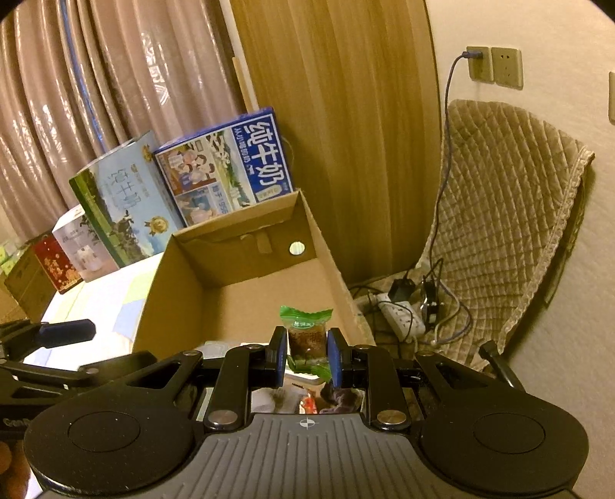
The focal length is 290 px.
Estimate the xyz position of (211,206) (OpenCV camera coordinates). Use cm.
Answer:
(-22.6, -13.8, 63.8)

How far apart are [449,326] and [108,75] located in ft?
5.998

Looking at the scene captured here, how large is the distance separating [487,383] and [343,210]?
0.784m

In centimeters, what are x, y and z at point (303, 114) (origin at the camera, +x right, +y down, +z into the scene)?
(-1.1, -37.0, 63.5)

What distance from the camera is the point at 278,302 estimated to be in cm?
43.5

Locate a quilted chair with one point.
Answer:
[507,200]

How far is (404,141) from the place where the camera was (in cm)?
73.6

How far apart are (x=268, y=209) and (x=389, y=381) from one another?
37.1 centimetres

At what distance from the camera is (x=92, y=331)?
19.3 centimetres

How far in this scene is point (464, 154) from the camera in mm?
594

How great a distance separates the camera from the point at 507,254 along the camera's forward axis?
1.720 ft

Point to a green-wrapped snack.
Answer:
[306,334]

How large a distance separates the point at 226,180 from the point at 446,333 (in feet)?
2.160

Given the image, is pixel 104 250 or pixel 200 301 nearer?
pixel 200 301

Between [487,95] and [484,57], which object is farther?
[487,95]

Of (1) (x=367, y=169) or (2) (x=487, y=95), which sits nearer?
(2) (x=487, y=95)

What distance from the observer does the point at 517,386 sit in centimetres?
25.7

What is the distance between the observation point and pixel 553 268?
0.452m

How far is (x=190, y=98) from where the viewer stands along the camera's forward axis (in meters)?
1.196
